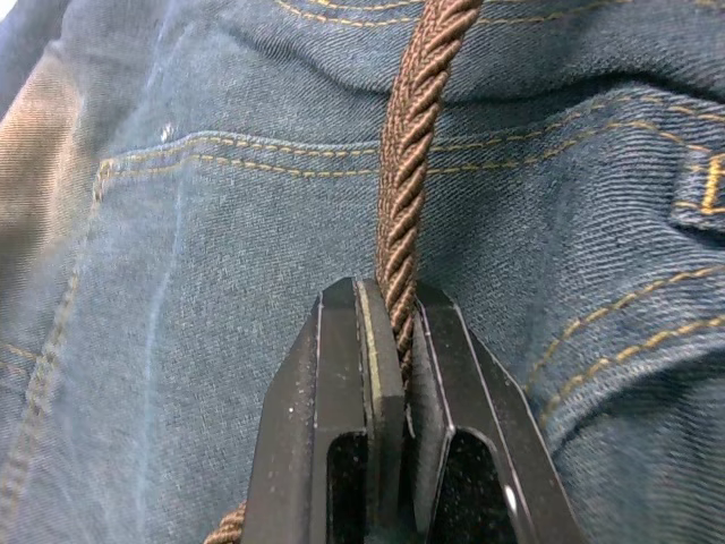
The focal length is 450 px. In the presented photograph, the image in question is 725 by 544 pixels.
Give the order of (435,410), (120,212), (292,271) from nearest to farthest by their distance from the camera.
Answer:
(435,410) → (292,271) → (120,212)

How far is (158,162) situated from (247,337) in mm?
69

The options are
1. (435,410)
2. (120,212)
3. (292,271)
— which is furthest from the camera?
(120,212)

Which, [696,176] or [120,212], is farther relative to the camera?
[120,212]

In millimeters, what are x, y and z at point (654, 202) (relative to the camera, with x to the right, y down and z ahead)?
(49, -12, 75)

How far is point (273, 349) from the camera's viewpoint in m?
0.102

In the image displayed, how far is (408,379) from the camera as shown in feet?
0.229

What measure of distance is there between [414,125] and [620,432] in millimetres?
59

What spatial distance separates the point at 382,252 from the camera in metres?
0.077

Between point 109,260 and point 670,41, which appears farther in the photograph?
point 109,260

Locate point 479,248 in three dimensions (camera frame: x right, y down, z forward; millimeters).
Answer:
(25, -5, 94)

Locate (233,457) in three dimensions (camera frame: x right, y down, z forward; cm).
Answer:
(-2.8, 4.1, 9.8)

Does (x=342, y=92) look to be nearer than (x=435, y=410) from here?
No

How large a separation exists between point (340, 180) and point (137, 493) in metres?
0.089

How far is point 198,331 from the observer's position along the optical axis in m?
0.109

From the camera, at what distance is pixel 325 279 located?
10.3cm

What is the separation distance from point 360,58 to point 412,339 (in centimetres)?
7.2

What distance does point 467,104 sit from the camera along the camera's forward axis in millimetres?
97

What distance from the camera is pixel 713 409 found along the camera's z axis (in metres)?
0.065

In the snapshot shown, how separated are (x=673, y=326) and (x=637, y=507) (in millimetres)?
28

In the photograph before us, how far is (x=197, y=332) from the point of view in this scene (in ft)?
0.357

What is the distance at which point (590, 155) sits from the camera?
0.083 meters

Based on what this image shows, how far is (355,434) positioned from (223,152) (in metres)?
0.090
